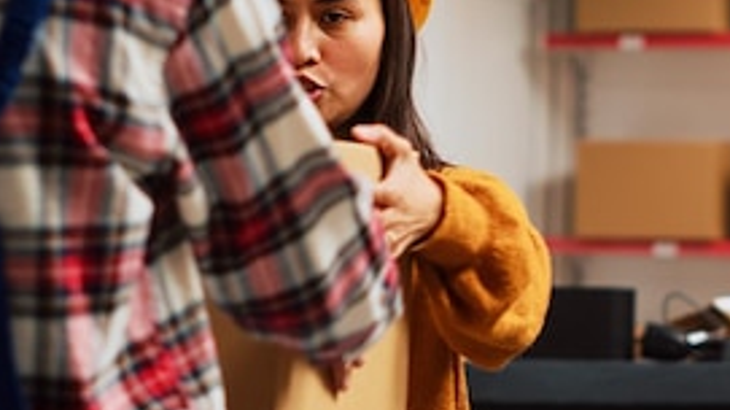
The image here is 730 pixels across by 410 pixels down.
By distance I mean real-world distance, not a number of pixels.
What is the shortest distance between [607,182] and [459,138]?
0.54 m

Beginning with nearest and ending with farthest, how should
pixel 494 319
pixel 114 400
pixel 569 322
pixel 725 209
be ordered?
pixel 114 400 < pixel 494 319 < pixel 569 322 < pixel 725 209

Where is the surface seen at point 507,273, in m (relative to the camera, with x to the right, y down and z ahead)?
(0.11, 0.05, 1.82)

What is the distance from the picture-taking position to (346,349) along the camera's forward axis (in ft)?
4.75

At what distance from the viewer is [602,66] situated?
30.6 ft

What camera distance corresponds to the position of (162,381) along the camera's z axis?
138 cm

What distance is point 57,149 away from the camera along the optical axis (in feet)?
4.32

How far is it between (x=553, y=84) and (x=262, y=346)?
7.64 meters

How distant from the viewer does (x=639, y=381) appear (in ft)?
14.6

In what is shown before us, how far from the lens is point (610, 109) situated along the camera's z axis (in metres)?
9.30

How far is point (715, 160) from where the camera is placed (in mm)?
8213

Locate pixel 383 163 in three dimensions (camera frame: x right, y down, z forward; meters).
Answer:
(0.01, -0.03, 1.73)

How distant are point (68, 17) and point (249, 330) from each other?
23cm

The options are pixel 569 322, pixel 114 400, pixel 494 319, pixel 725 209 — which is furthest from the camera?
pixel 725 209

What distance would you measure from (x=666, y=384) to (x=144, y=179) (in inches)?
124

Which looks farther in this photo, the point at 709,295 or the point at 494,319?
the point at 709,295

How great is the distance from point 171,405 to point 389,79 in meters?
0.72

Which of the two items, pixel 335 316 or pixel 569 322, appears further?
pixel 569 322

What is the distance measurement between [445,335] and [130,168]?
21.5 inches

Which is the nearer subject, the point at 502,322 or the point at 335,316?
the point at 335,316

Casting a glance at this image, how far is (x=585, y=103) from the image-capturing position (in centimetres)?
933

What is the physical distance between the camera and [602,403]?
446cm

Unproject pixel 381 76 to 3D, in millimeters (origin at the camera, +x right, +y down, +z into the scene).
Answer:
(14, -107, 2042)
